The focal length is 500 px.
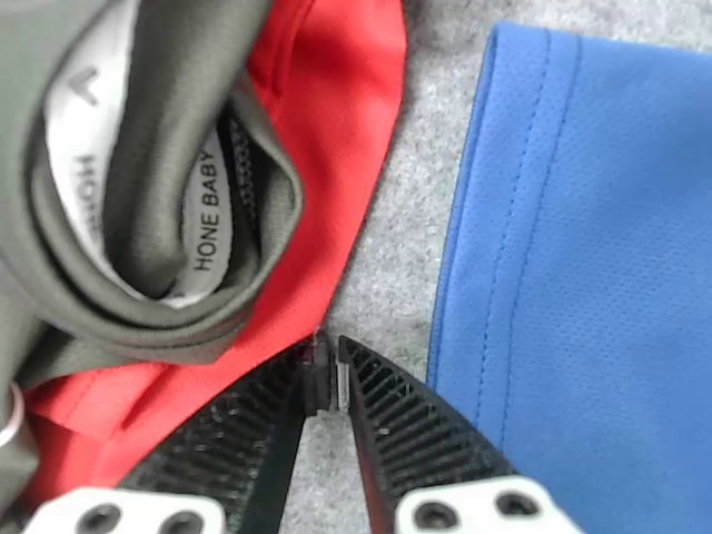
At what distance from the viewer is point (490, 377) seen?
0.395 feet

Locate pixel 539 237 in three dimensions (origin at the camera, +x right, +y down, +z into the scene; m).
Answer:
(0.046, -0.006, 0.119)

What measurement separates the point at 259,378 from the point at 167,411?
33 millimetres

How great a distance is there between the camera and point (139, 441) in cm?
12.3

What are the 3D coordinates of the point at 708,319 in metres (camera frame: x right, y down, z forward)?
(0.084, 0.013, 0.117)

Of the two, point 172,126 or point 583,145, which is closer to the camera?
point 172,126

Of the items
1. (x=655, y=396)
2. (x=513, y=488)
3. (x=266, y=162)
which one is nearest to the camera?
(x=513, y=488)

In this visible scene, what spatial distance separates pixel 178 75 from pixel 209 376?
0.071 metres

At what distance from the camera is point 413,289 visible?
121mm

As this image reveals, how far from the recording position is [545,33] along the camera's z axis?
0.374 feet

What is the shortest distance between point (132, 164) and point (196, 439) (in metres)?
0.048

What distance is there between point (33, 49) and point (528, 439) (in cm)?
12.2

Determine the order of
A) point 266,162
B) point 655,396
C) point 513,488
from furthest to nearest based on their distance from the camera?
1. point 655,396
2. point 266,162
3. point 513,488

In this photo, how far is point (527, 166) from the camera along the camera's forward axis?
11.7cm

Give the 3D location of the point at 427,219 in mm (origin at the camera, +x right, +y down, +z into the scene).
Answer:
(20, -10, 121)

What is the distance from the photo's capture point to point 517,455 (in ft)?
0.394

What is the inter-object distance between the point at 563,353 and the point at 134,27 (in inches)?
4.28

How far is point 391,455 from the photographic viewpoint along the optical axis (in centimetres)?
8.6

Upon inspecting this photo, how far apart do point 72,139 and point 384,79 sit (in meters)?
0.064

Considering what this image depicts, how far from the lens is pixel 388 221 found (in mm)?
121

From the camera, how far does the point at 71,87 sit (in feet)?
0.229

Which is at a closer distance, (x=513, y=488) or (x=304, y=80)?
(x=513, y=488)

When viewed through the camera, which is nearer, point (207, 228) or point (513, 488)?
point (513, 488)
